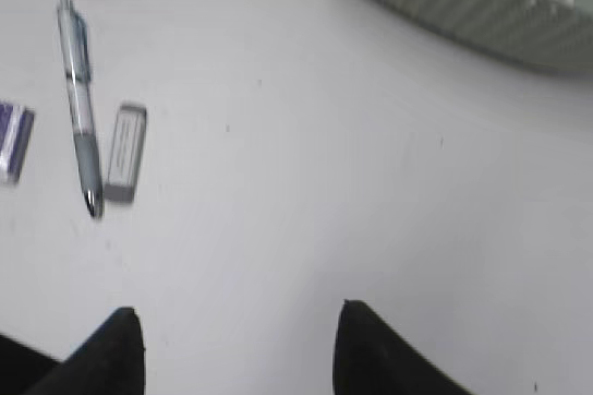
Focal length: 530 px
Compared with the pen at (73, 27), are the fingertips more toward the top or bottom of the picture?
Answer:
bottom
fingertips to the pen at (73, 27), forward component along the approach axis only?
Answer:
24.6 centimeters
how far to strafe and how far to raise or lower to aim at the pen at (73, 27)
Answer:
left 9.5 centimeters, up 5.2 centimeters
